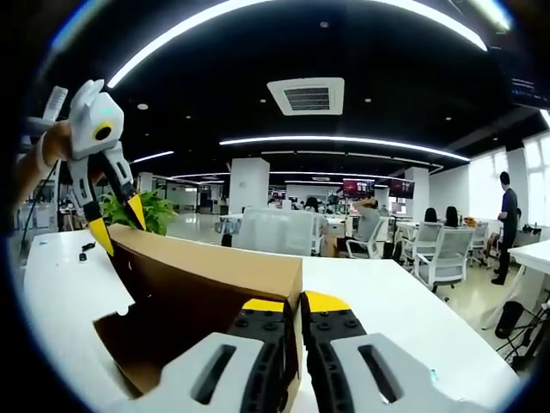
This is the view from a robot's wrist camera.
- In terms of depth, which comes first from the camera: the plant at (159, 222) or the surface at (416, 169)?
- The plant at (159, 222)
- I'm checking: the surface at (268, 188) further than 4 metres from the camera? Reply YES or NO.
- YES
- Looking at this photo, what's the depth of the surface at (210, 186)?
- 4.82 metres
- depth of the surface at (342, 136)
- 3.58 metres
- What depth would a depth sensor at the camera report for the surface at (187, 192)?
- 4.69 metres
